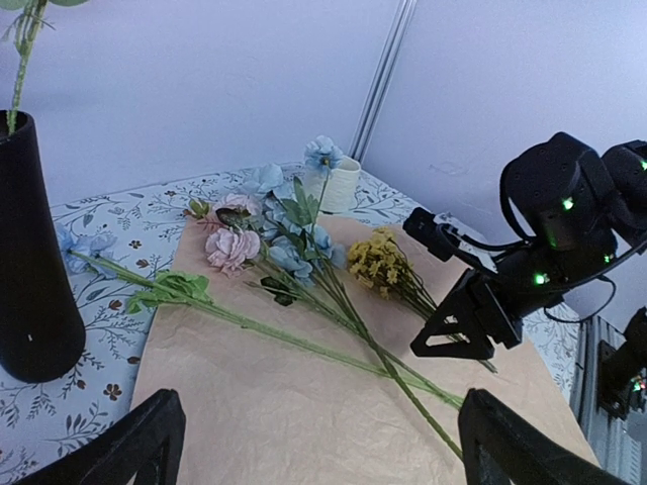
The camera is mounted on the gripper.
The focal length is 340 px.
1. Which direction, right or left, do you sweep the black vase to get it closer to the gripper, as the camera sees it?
right
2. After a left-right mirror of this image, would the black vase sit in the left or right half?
right
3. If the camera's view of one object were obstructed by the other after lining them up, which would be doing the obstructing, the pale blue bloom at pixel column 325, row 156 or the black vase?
the black vase
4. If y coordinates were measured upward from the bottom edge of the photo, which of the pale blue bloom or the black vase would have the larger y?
the pale blue bloom
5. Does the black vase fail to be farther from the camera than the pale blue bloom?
yes
